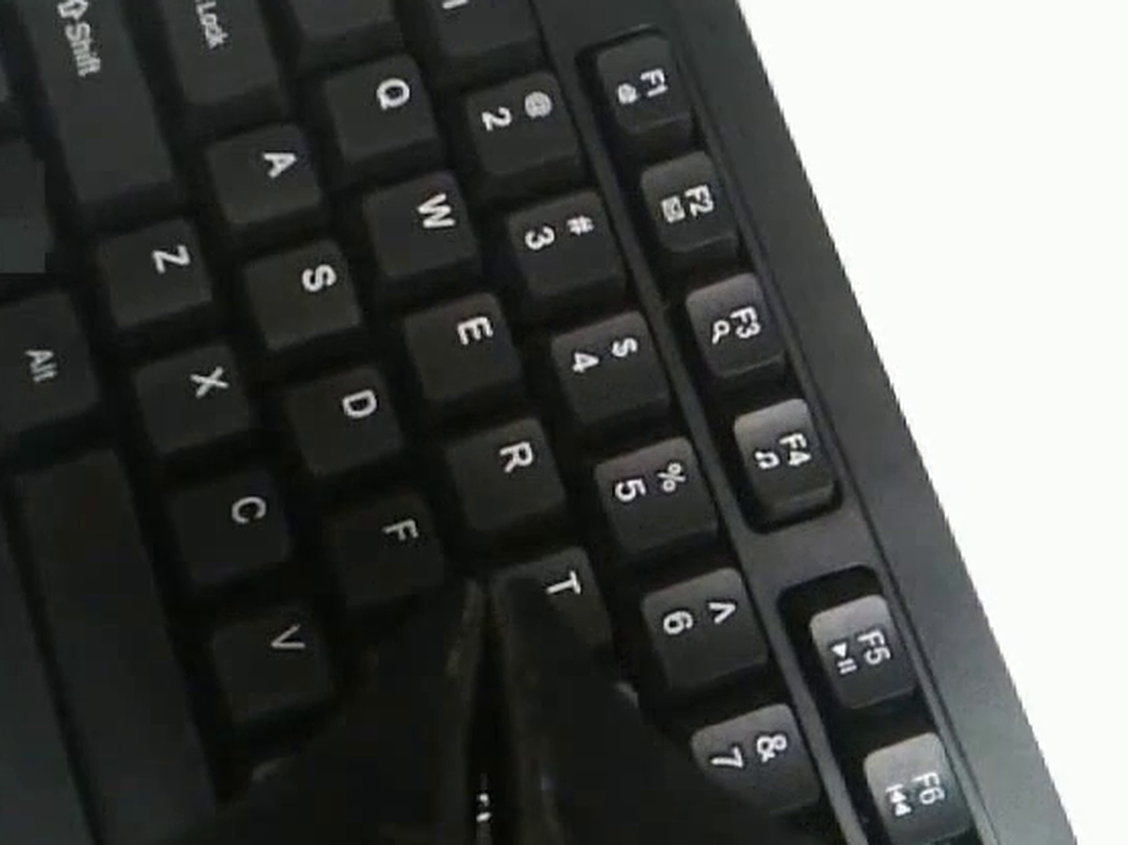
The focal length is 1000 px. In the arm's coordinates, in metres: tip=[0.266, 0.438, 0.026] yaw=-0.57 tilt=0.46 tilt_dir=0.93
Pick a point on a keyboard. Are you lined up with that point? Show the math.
Keyboard: at (284, 306)
Going straight down, the gripper lands at: (481, 688)
Error right in the image ≈ -0.028 m
Error up in the image ≈ 0.052 m
Image right, in the arm's axes = (cos(yaw), sin(yaw)) = (cos(-0.57), sin(-0.57)) = (0.842, -0.540)
Image up, in the arm's axes = (-sin(yaw), cos(yaw)) = (0.540, 0.842)
Move = error right · image right + error up · image up = -0.028 · (0.842, -0.540) + 0.052 · (0.540, 0.842) = (0.005, 0.059) m
New position = tip + move = (0.266, 0.438) + (0.005, 0.059) = (0.271, 0.497) m
Length of the move = √(0.005² + 0.059²) = 0.059 m
Lined up (within 0.02 m)? 0.059 ≥ 0.02, so no
